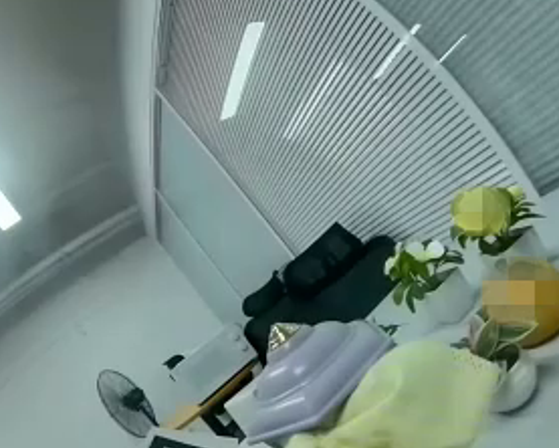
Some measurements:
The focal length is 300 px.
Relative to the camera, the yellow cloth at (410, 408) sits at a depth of 0.09 m.
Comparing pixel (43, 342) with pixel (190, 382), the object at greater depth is pixel (43, 342).
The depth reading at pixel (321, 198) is 1.29 m.
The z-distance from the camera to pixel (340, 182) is 1.17 m.
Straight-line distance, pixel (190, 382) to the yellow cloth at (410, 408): 1.67 m.
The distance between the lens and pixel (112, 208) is 3.49 m.
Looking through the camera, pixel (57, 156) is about 2.52 m away.
